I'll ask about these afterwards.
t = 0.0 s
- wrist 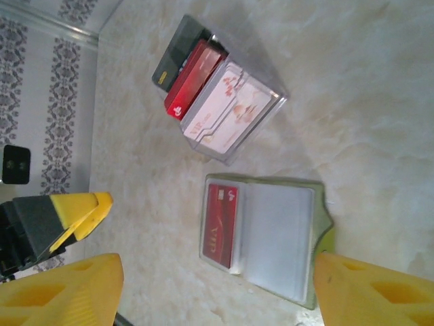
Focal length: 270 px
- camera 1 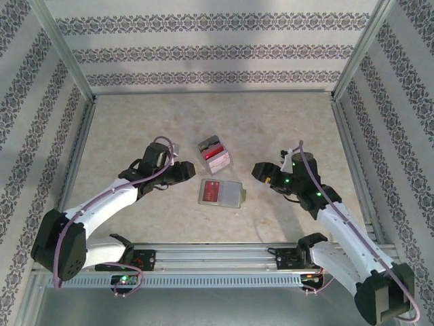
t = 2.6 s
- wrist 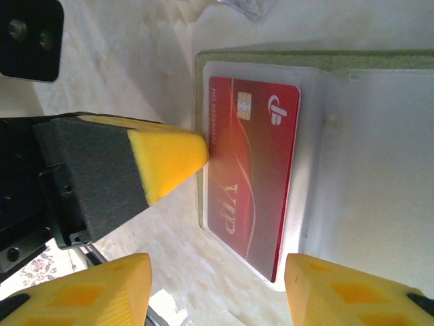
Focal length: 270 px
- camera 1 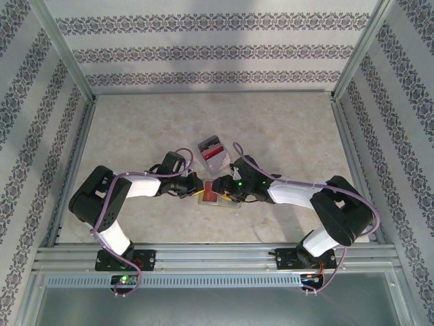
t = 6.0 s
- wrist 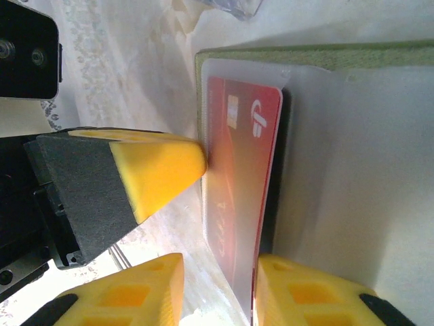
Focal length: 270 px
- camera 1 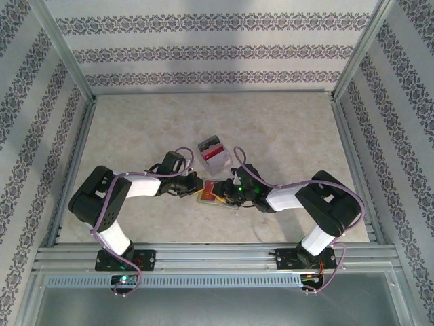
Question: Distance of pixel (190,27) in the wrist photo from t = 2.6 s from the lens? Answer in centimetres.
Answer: 13.8cm

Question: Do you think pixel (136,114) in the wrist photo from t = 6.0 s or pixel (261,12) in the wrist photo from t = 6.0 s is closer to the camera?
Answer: pixel (261,12) in the wrist photo from t = 6.0 s

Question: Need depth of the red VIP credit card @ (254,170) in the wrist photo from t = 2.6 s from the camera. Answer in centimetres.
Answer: 11.2cm

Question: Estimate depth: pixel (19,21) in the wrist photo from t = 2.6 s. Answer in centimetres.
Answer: 12.0cm

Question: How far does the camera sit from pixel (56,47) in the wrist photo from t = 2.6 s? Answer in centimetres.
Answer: 14.4cm

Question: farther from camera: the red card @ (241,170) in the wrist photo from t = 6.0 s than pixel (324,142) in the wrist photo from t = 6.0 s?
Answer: yes

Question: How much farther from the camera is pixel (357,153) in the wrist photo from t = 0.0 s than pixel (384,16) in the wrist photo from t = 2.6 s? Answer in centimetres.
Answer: 12.8cm

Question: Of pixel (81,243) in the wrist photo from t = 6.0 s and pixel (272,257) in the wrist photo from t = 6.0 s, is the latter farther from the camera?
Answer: no

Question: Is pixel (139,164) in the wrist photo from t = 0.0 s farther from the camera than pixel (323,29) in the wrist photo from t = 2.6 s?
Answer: yes

